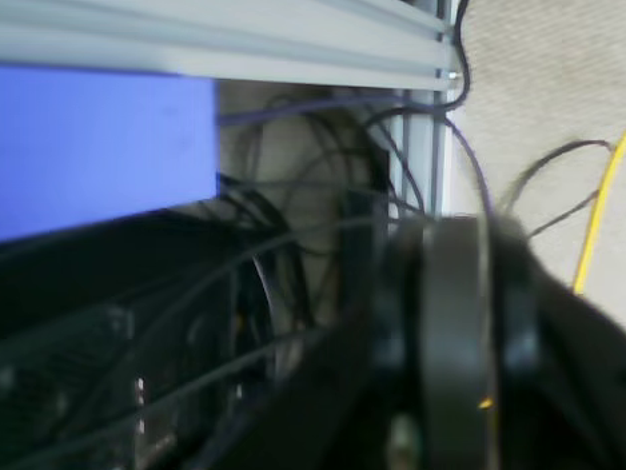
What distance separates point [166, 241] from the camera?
28.6 inches

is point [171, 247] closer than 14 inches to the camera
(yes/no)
no

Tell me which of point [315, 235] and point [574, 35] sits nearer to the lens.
point [574, 35]

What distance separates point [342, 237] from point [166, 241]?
6.8 inches

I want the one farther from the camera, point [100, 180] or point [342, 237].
point [342, 237]

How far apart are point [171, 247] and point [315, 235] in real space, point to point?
6.1 inches

